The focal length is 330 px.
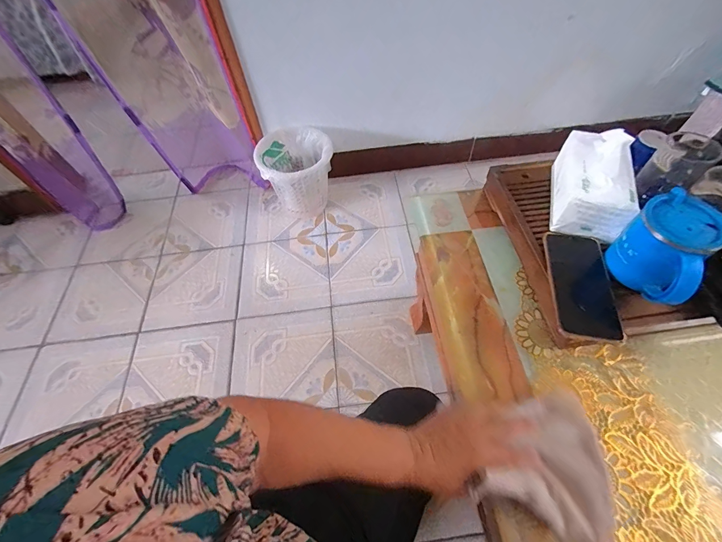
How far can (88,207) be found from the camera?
4.079ft

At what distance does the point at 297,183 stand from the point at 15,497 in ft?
3.264

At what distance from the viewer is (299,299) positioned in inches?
41.91

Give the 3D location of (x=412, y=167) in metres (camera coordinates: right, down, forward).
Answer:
(0.211, -0.423, 1.353)

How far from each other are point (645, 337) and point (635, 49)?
1.243 m

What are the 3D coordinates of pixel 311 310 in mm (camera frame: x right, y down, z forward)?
(-155, 125, 1043)

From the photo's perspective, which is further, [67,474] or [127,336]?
[127,336]

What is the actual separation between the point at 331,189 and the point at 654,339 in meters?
1.054

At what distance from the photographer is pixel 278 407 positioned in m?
0.346

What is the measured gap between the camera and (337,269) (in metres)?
1.126

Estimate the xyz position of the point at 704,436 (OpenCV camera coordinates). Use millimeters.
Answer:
(419, 201, 403)

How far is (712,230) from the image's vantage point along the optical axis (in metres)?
0.376

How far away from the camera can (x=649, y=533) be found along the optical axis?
1.174ft

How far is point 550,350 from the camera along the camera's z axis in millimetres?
468

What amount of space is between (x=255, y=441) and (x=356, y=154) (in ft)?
3.651

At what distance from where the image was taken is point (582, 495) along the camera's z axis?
1.173 feet

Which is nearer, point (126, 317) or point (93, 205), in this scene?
point (126, 317)

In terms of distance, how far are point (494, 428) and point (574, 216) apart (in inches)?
12.47

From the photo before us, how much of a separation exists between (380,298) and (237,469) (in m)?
0.822

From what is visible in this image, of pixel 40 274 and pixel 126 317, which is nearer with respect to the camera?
pixel 126 317

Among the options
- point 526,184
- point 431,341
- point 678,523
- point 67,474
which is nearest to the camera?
point 67,474

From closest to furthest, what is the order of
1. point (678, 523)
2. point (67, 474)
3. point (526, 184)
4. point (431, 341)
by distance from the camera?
point (67, 474) < point (678, 523) < point (526, 184) < point (431, 341)

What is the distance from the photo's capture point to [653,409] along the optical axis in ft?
1.384
